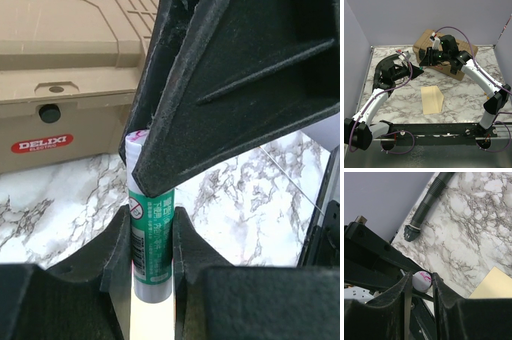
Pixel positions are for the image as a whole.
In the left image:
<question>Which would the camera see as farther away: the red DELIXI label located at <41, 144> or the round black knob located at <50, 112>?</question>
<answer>The red DELIXI label</answer>
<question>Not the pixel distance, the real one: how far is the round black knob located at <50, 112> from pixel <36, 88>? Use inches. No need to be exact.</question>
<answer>Approximately 2 inches</answer>
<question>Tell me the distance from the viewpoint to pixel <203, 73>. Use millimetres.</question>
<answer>Approximately 98 millimetres</answer>
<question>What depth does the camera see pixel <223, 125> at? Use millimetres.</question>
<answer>Approximately 107 millimetres</answer>
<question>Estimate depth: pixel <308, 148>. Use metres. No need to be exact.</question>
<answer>Approximately 0.73 metres</answer>
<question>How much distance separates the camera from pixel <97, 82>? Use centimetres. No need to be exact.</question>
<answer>Approximately 32 centimetres</answer>
